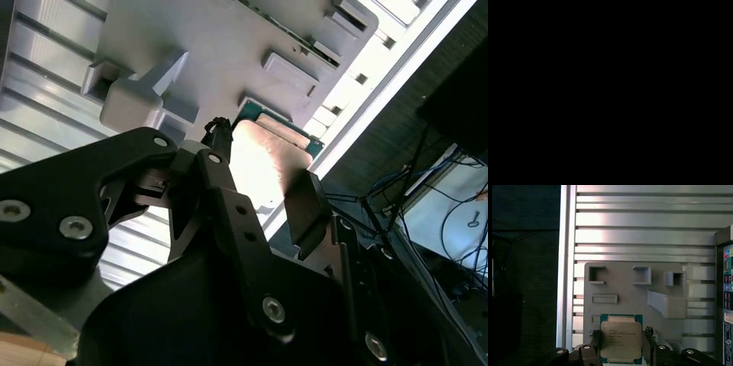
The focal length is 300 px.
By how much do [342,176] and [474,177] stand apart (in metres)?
0.508

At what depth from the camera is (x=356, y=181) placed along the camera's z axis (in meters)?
1.384

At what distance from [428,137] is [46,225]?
4.762 ft

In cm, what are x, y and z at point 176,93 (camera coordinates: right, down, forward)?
(-6.8, -8.9, 30.8)

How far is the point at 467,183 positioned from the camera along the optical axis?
1.214 m

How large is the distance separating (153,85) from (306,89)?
0.163 meters

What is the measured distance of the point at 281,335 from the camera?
6.1 cm

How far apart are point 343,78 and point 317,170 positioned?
111 mm

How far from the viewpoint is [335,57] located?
0.268 meters

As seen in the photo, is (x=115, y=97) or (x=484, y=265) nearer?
(x=115, y=97)

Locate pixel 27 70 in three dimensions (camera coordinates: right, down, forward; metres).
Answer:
(-0.218, -0.110, 0.301)

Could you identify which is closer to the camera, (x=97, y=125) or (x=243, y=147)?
(x=243, y=147)

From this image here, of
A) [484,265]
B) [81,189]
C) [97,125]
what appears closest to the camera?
[81,189]

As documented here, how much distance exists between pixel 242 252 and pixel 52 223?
4.3cm

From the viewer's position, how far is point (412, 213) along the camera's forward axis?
129.9cm

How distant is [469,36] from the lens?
1042 millimetres

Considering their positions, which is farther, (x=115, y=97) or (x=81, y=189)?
(x=115, y=97)

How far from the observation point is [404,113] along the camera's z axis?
1202 millimetres

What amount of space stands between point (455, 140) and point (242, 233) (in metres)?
1.154

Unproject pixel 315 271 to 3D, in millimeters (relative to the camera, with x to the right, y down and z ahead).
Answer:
(22, 28, 93)

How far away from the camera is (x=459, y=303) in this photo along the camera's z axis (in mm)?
1735

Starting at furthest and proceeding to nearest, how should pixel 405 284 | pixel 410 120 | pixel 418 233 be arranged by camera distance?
pixel 418 233 → pixel 410 120 → pixel 405 284

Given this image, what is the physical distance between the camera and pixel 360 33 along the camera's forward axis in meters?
0.258
